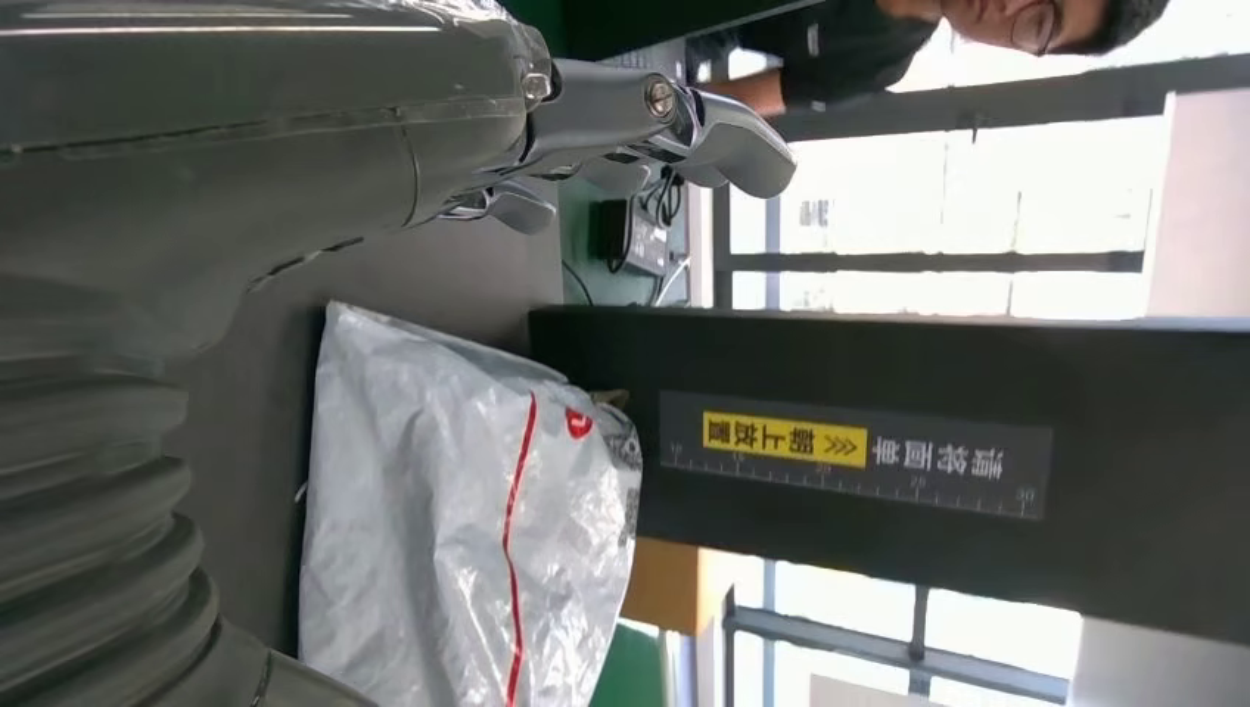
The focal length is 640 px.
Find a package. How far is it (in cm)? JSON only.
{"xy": [475, 479], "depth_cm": 29.0}
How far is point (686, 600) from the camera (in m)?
0.495
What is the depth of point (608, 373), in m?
0.402
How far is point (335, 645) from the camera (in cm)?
26.9
